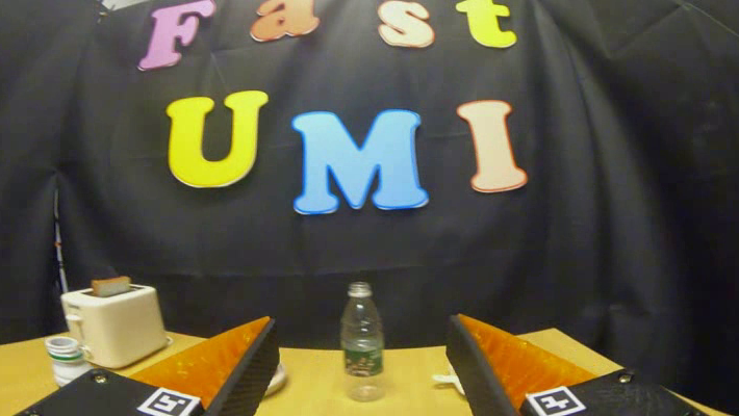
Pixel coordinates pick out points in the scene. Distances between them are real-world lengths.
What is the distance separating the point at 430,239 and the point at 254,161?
1.710 feet

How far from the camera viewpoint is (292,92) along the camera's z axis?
90.5cm

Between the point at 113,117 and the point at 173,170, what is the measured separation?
0.333 meters

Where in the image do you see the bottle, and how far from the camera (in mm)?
(361, 342), 439 mm

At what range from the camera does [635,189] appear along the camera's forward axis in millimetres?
664

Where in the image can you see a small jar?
(65,358)

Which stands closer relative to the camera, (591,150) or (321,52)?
(591,150)

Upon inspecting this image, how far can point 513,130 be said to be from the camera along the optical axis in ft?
2.869

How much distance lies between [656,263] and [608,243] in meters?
0.158

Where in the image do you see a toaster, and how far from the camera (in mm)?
(113, 323), 448 mm

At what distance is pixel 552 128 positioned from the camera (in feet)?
2.774

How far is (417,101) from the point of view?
0.909 meters

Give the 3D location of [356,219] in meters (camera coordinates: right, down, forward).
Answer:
(-0.033, 0.035, 0.868)

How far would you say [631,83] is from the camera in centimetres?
61.5

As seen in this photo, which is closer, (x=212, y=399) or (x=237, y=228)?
(x=212, y=399)

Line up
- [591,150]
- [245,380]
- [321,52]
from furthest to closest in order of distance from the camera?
[321,52] → [591,150] → [245,380]

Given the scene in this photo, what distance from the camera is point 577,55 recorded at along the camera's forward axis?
790 mm

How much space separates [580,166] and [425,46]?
61.5 cm

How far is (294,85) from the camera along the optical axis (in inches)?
35.75

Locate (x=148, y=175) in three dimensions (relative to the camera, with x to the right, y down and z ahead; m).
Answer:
(-0.641, -0.099, 0.838)
